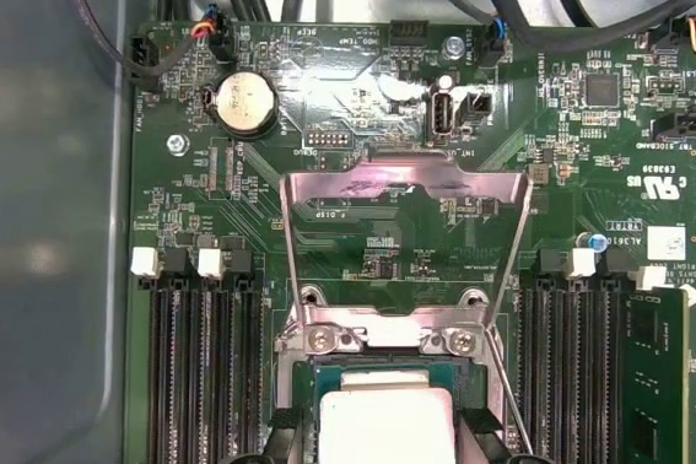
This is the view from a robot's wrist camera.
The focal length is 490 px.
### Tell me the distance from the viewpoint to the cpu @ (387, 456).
Looks like 148 mm.

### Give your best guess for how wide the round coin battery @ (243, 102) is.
Roughly 22 mm.

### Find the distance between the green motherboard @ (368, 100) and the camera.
It's roughly 169 mm from the lens.

